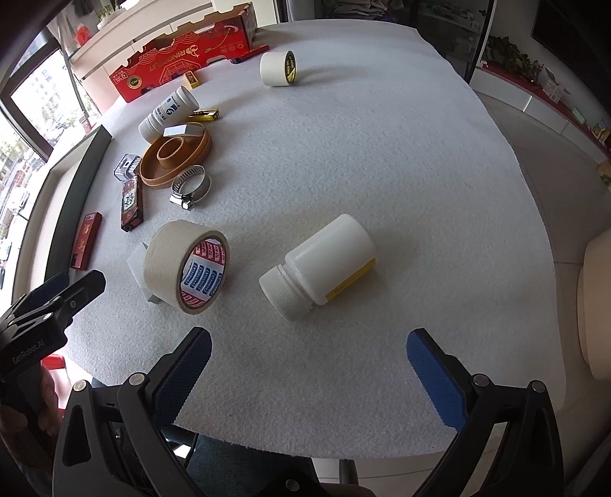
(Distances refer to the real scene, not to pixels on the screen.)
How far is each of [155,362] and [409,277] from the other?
0.636 feet

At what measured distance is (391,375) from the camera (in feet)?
0.41

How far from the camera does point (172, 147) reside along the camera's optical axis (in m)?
0.20

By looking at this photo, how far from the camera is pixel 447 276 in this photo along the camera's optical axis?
0.472ft

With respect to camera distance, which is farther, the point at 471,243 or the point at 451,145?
the point at 451,145

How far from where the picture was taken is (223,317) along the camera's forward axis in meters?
0.15

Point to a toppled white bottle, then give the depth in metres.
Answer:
(320, 267), 0.119 metres

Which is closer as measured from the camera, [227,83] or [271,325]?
[271,325]

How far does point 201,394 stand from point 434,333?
16.0 centimetres

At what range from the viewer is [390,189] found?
170mm

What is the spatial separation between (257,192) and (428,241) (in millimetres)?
135

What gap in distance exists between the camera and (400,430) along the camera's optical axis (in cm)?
11.2

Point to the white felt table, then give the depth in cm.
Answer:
(382, 152), 18.3 cm

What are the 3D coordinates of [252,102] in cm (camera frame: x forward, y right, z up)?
(22.4, -6.5, 18.6)

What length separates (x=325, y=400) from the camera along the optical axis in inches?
4.91

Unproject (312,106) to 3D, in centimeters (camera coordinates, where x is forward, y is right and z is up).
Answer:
(21.2, 0.4, 16.5)

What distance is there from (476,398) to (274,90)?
325 millimetres

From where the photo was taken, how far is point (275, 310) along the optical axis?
0.482 ft

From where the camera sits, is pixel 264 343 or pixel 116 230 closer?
pixel 264 343
